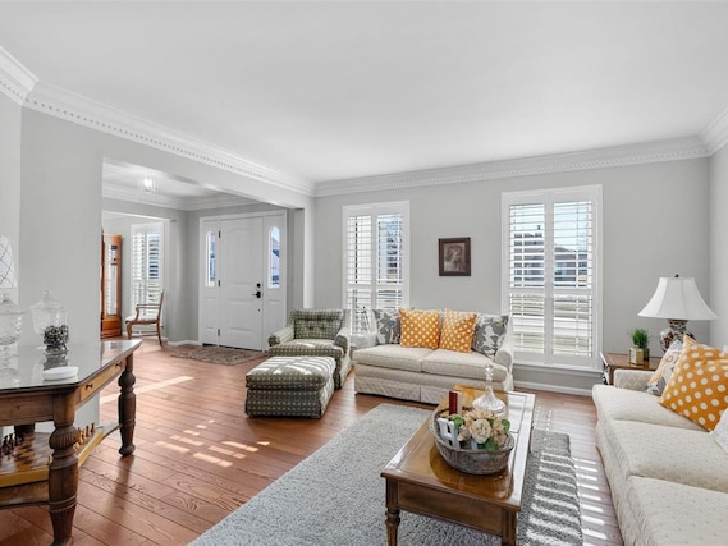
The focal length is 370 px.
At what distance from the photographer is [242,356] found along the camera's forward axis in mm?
5978

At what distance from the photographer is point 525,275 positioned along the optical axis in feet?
14.0

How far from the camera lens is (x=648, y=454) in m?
1.75

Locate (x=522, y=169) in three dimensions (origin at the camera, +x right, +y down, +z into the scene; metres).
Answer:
(1.85, -1.20, 4.25)

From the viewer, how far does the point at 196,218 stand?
7.02m

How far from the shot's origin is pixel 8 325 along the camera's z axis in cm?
211

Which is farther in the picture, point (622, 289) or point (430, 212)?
point (430, 212)

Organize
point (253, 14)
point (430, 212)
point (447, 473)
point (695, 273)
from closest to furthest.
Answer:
point (447, 473) < point (253, 14) < point (695, 273) < point (430, 212)

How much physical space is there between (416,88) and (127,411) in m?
3.14

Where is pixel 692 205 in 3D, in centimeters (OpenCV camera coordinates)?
(328, -68, 357)

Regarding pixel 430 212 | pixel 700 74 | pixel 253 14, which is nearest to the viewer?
pixel 253 14

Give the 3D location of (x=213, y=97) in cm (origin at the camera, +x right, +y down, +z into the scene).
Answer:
(-113, -132, 287)

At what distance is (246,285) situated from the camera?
648 cm

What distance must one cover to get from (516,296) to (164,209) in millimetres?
6050

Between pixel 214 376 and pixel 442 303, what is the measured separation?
3.08 m

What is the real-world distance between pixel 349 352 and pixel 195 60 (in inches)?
144

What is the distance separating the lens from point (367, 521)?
197 centimetres

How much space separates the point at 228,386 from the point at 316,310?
143 cm

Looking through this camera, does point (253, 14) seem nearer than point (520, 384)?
Yes

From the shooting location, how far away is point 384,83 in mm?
2593

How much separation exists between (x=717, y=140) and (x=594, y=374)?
2.50m

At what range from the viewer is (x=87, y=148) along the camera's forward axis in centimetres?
304
